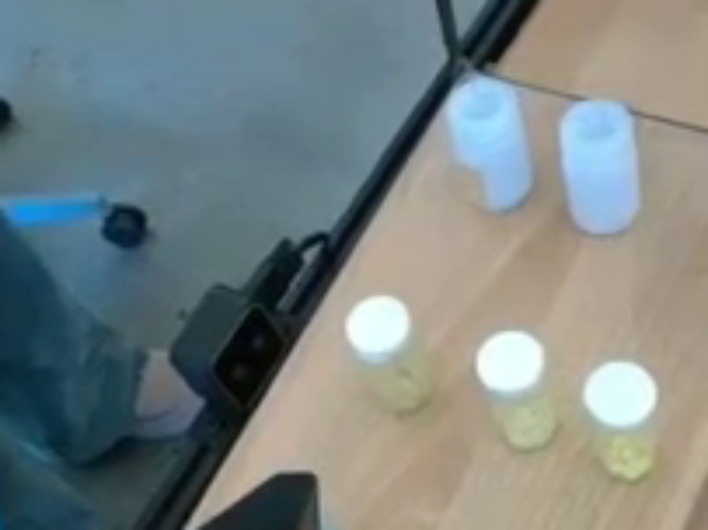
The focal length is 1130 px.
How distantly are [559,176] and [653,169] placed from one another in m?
0.045

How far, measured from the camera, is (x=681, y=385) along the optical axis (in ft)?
1.539

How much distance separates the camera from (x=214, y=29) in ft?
6.864

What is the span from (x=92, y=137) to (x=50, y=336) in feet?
2.366

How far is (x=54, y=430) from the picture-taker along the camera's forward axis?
1.478m

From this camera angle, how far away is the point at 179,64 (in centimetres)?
206.6

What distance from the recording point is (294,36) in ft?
6.648

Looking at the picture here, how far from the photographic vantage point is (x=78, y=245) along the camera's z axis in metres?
1.877

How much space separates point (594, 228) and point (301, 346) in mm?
148

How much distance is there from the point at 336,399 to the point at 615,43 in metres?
0.282

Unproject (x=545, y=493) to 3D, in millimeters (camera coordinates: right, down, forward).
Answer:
(81, 96, 460)

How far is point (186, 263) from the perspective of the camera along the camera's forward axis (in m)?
1.801

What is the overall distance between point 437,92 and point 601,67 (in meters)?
0.098

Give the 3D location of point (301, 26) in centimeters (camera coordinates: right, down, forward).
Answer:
(-8.6, -42.1, 204.0)

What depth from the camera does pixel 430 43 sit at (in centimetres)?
194.0

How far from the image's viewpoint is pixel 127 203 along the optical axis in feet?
6.241

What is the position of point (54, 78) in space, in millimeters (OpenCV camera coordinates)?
(-538, -336, 2126)
